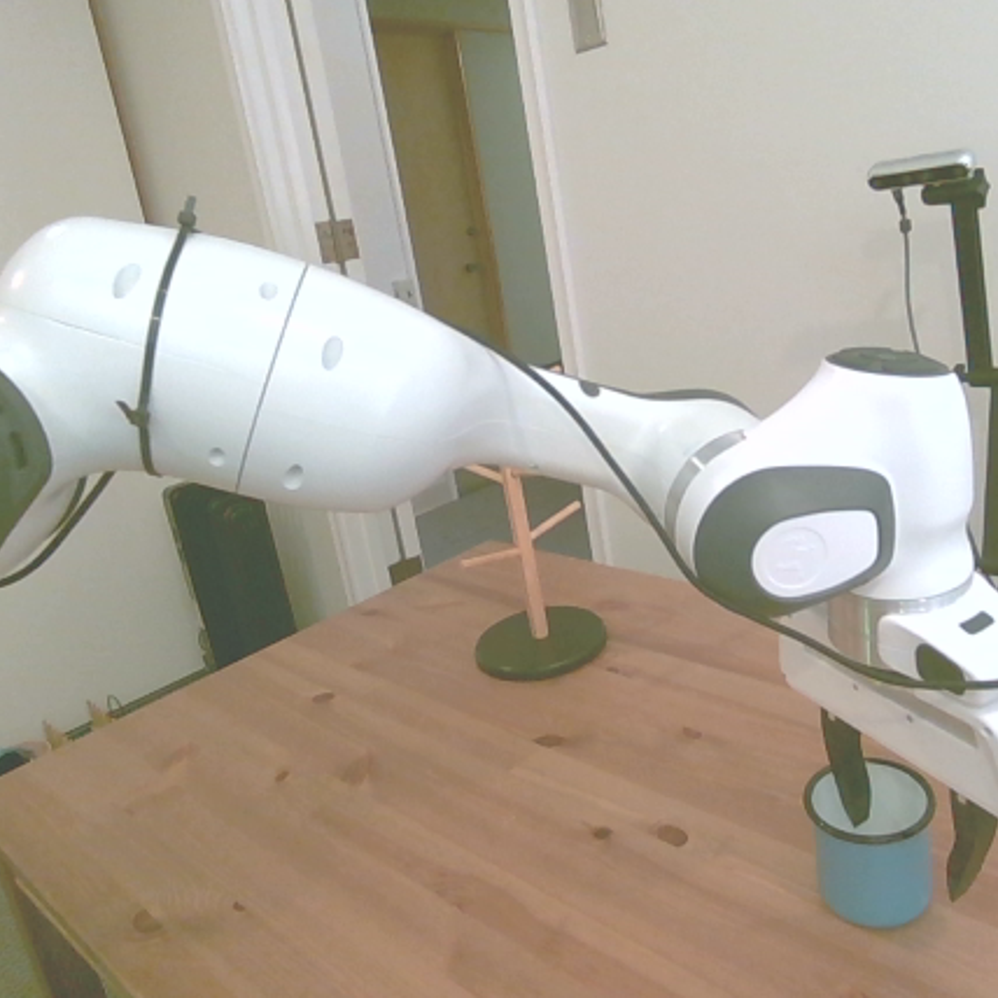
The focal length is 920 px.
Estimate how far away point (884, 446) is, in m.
0.479
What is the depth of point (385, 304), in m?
0.403
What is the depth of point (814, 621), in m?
0.605
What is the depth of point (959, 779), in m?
0.530
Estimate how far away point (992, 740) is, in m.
0.495
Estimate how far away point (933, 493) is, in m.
0.489
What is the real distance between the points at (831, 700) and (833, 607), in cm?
10.3
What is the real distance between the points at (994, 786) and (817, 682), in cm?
13.9
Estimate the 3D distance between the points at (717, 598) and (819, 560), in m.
0.056
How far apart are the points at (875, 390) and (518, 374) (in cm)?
19.3
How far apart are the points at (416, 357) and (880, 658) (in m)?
0.311
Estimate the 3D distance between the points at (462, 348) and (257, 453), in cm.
10.5
